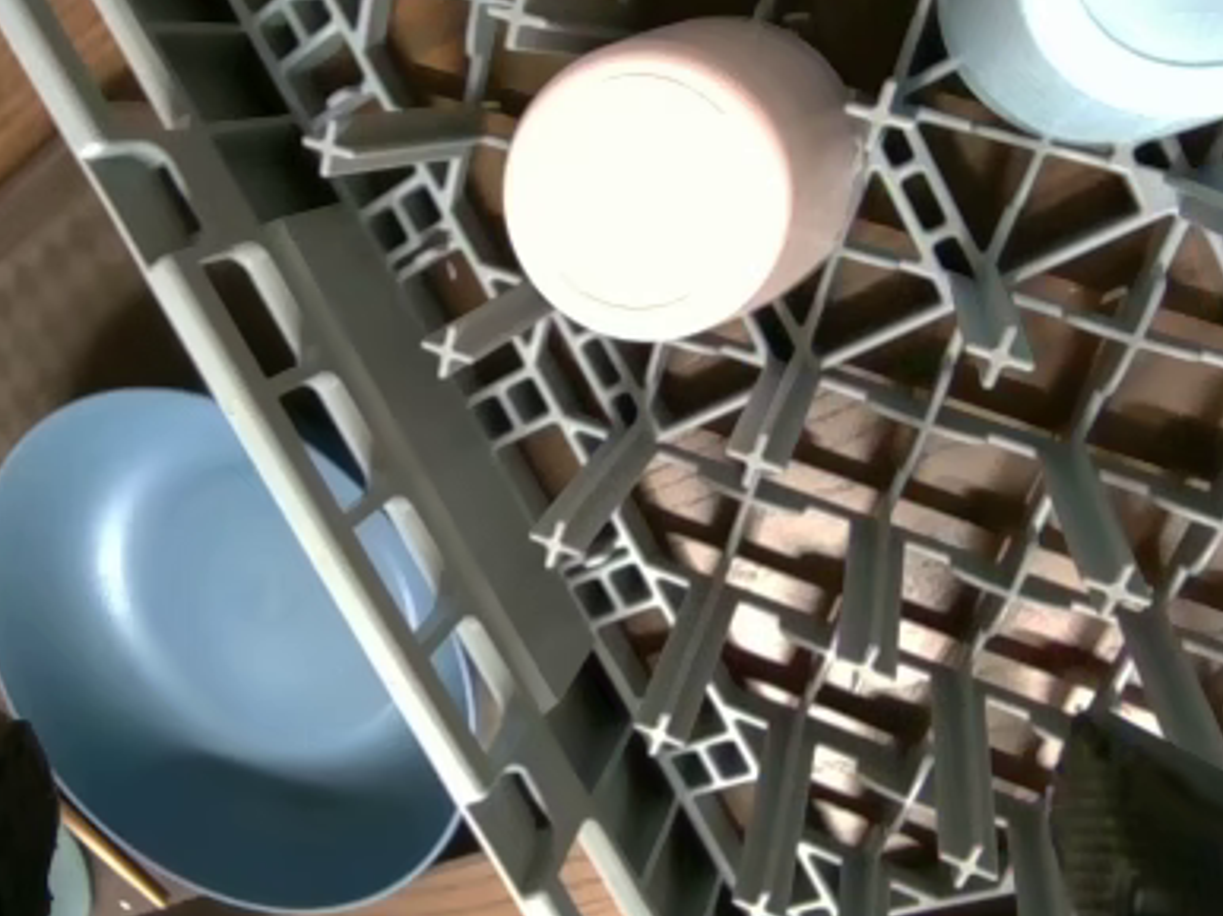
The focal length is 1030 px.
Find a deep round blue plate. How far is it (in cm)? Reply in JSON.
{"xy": [175, 654], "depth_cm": 41.9}
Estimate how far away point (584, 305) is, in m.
0.205
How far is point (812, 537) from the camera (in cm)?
31.7
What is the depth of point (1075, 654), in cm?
29.8
